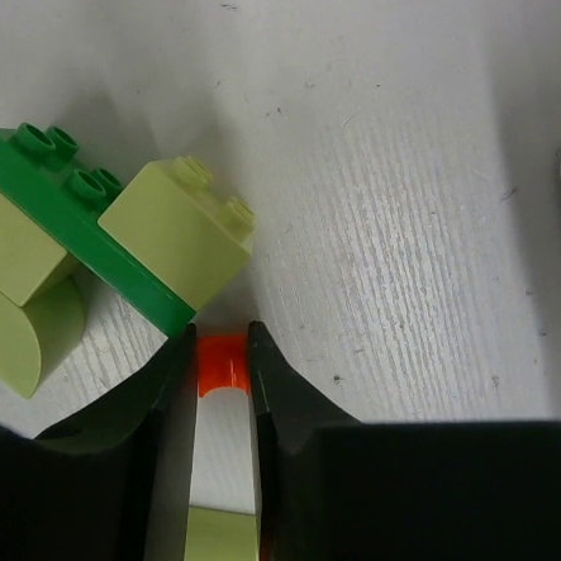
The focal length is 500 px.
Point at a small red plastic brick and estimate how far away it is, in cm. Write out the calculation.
Pixel: (220, 353)
Edges: (221, 336), (224, 387)
Size in the image = sqrt((224 - 221)^2 + (387 - 336)^2) = 51 px
Physical size: about 1.5 cm
Depth = focal length * physical size / size in the image = 500 * 1.5 / 51 = 14.7 cm
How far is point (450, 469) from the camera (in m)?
0.032
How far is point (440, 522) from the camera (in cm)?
3.0
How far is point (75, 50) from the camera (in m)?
0.135
